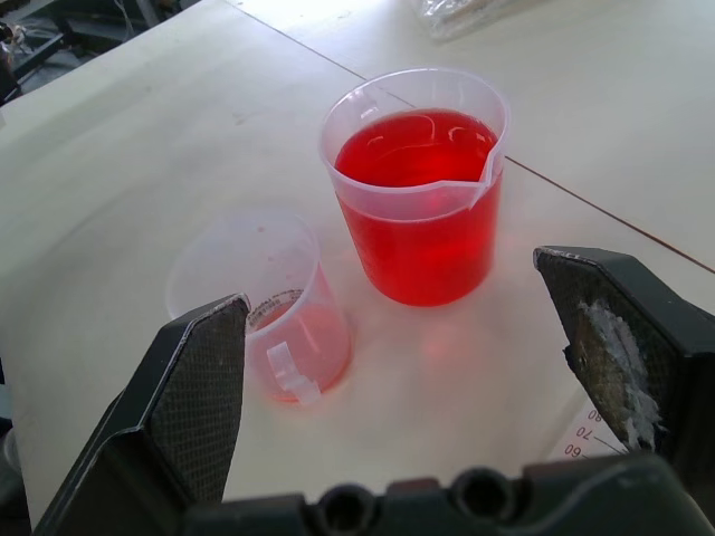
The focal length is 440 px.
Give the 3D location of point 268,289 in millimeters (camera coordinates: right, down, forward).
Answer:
(-45, 12, 242)

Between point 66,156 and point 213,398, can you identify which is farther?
point 66,156

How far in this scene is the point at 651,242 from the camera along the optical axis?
24.9 centimetres

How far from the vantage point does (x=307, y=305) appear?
18.3cm

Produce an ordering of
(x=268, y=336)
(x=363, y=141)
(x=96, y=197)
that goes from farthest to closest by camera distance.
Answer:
(x=96, y=197) → (x=363, y=141) → (x=268, y=336)

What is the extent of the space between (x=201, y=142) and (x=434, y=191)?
0.976ft

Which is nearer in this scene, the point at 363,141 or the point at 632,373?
the point at 632,373

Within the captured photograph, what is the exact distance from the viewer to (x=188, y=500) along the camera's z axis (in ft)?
0.212

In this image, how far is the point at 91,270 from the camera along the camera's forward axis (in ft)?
1.099

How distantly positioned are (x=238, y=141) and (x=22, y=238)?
19.9 centimetres

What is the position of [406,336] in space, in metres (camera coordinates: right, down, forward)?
(0.031, 0.038, 0.244)

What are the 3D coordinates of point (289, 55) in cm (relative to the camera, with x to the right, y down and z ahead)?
(-6.6, -23.4, 48.3)

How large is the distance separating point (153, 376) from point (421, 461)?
16.7cm

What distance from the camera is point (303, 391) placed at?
221 millimetres

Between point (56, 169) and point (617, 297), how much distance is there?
0.488 m

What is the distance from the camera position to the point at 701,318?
62mm

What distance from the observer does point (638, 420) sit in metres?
0.068

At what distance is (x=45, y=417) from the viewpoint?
268mm

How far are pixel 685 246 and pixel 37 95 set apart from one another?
647 millimetres

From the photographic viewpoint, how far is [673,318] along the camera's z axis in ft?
0.205

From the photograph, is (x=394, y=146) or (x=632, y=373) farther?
(x=394, y=146)

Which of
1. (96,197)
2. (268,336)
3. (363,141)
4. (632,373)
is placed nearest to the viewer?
(632,373)

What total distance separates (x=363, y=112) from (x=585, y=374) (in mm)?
188
